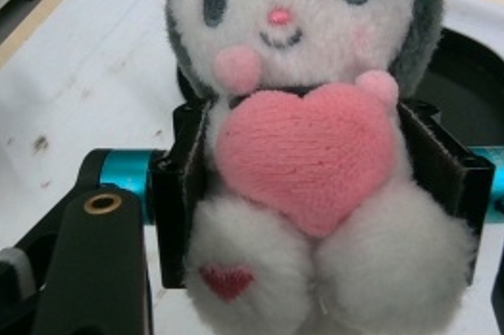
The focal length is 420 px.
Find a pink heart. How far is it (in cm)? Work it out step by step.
Location: (304, 147)
Edges: (241, 106), (377, 186)
Size in the image = √((377 − 241)² + (186 − 106)²) = 158 px
True size ≈ 2.8 cm
Depth = focal length × true size ÷ size in the image = 420 × 2.8 ÷ 158 = 7.4 cm
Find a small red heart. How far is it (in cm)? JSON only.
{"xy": [227, 282], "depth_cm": 7.3}
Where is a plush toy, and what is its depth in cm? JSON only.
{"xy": [329, 257], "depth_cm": 7.2}
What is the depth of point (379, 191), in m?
0.075
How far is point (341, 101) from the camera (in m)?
0.075
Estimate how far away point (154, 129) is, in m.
0.406
